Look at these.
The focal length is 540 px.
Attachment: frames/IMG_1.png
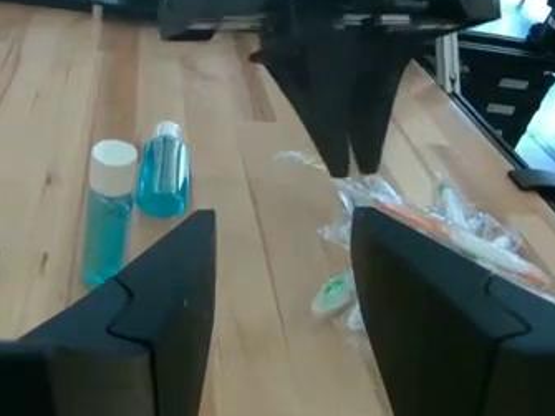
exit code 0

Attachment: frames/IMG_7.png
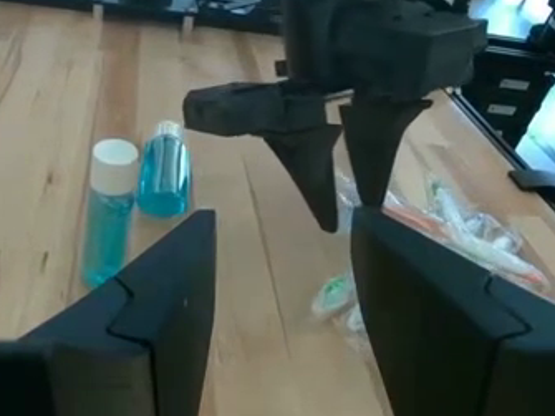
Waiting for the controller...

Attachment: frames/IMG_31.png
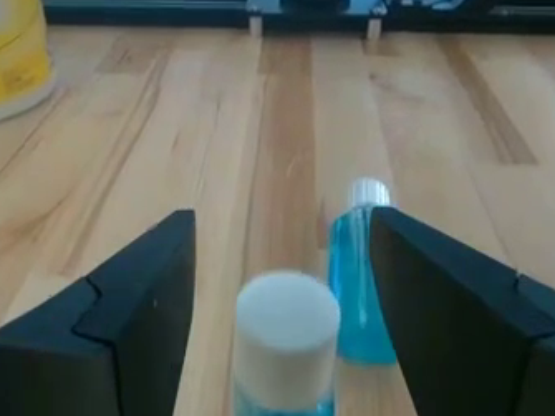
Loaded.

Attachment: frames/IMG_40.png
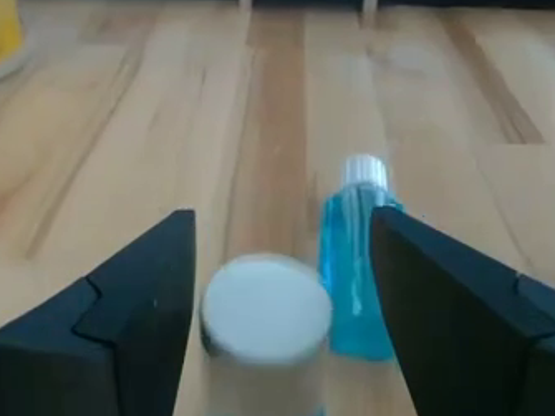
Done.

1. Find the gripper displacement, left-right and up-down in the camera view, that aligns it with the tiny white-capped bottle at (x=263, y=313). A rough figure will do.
6 mm left; 2 mm down
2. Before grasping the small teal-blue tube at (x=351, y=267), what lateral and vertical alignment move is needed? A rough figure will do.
30 mm right; 54 mm down
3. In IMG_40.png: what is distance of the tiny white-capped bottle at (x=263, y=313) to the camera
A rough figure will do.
about 87 mm
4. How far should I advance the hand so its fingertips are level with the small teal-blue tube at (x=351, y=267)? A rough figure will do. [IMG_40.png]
about 68 mm
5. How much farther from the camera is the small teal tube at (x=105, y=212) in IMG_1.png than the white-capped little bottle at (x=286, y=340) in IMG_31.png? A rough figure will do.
169 mm
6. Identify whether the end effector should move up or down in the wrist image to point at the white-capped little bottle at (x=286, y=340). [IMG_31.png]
down
